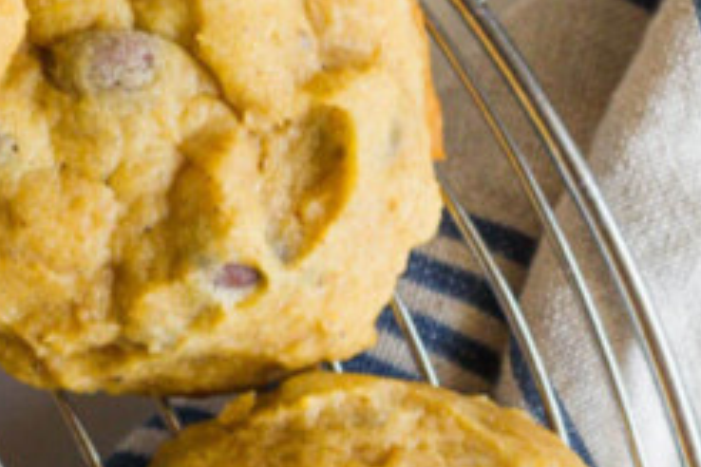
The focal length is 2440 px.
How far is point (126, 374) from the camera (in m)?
0.25
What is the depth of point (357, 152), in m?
0.24
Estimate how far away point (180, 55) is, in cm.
24.4
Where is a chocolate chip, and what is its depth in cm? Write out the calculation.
Position in the image: (104, 61)
Opposite edges: (47, 64), (158, 58)
Span in the image = sqrt((158 - 47)^2 + (64 - 58)^2) = 111 px
Physical span ≈ 1.1 cm
Depth = focal length * physical span / span in the image = 2440 * 1.1 / 111 = 24.2 cm
